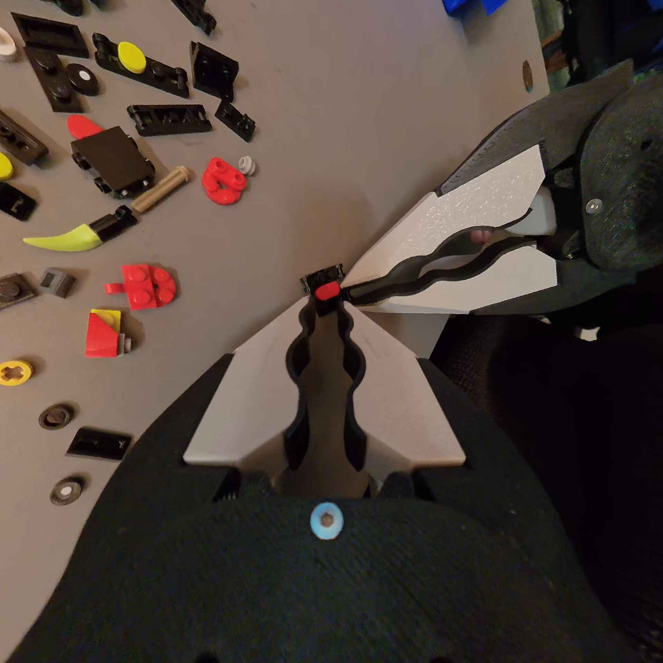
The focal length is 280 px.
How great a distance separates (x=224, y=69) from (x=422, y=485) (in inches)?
6.49

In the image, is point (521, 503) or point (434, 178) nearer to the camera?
point (521, 503)

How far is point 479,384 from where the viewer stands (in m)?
0.21

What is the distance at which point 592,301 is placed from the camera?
278 millimetres

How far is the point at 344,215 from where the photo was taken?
0.553ft

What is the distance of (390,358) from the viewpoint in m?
0.10

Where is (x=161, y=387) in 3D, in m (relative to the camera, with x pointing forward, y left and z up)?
(0.112, 0.068, -0.023)

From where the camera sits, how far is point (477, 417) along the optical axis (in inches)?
2.94

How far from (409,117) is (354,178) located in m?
0.08

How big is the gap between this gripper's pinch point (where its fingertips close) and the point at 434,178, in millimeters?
156

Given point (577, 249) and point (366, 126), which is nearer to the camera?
point (577, 249)

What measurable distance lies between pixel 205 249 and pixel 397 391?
99mm

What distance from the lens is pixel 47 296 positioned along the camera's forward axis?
3.59 inches

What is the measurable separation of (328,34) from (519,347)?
258 millimetres

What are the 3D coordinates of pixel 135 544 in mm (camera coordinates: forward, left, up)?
(50, 35, -39)

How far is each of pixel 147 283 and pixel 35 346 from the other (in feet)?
0.12

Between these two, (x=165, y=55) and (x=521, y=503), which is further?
(x=165, y=55)

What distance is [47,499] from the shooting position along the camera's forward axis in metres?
0.09

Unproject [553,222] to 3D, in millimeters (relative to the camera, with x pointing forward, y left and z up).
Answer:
(137, -109, 54)

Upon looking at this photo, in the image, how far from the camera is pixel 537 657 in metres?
0.04

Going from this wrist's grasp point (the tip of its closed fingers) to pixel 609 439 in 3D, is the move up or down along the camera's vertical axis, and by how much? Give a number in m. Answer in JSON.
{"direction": "down", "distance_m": 0.078}

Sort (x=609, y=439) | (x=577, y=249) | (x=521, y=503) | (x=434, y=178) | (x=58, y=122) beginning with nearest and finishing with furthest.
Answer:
1. (x=521, y=503)
2. (x=58, y=122)
3. (x=577, y=249)
4. (x=609, y=439)
5. (x=434, y=178)

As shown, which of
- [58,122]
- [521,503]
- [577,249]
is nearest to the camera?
[521,503]

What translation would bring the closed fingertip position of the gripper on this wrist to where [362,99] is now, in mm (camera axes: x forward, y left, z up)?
(22, -19, 131)

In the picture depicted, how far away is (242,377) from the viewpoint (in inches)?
3.42

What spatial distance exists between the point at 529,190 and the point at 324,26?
0.480 ft

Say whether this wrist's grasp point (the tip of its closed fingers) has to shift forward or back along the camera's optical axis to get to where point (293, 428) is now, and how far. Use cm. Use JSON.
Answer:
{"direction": "back", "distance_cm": 8.2}
